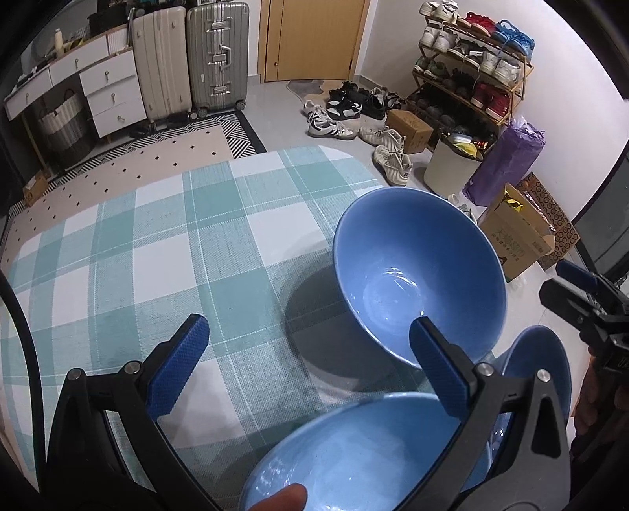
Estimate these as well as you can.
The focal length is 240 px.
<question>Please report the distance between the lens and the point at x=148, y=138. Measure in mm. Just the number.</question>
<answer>1263</answer>
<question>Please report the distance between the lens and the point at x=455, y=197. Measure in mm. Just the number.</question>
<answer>1164</answer>
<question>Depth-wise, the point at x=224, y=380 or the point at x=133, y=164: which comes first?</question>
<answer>point at x=224, y=380</answer>
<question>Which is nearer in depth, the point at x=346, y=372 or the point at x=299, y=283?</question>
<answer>point at x=346, y=372</answer>
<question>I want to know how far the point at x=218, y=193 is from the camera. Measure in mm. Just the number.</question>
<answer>348</answer>
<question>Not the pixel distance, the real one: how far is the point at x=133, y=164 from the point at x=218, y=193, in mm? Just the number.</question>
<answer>1254</answer>
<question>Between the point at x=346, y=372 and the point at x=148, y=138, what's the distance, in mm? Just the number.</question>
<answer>1755</answer>
